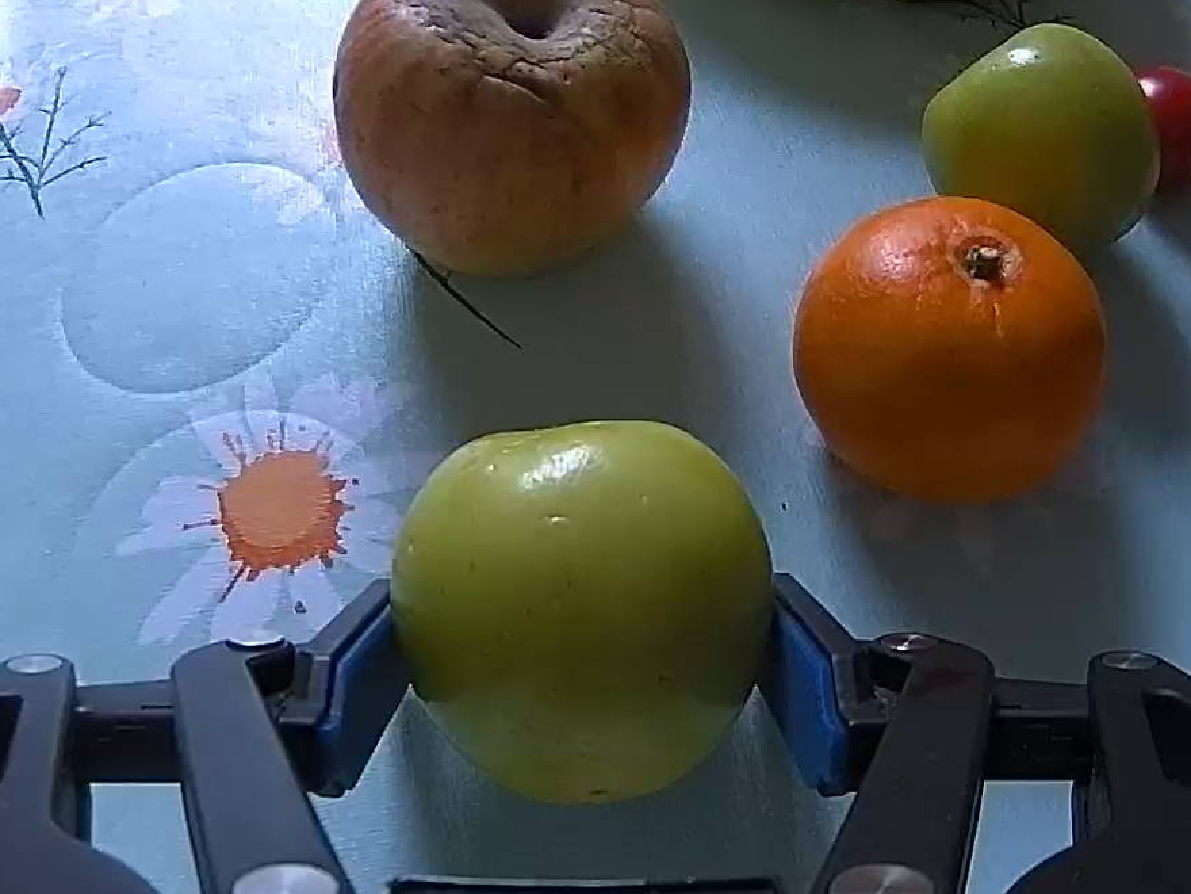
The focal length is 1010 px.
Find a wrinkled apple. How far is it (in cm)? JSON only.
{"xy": [512, 103], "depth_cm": 17.3}
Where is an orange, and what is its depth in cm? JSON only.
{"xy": [949, 348], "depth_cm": 15.7}
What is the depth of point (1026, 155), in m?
0.189
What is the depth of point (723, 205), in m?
0.231
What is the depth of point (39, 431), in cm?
20.0
